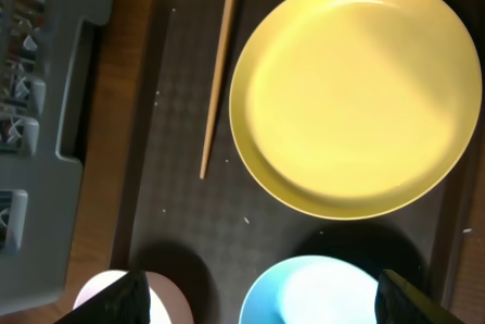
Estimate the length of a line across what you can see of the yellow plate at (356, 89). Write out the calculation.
Physical span ≈ 18.5 cm
Edge pixels: (230, 98), (481, 98)
Apparent span = 481 − 230 = 251 px
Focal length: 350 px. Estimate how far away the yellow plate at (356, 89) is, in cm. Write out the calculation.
Depth = focal length × physical span ÷ apparent span = 350 × 18.5 ÷ 251 = 25.8 cm
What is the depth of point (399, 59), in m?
0.264
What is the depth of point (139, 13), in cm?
37.0
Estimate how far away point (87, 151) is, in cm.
39.0
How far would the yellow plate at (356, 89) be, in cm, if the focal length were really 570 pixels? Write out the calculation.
Depth = focal length × physical span ÷ apparent span = 570 × 18.5 ÷ 251 = 42.0 cm
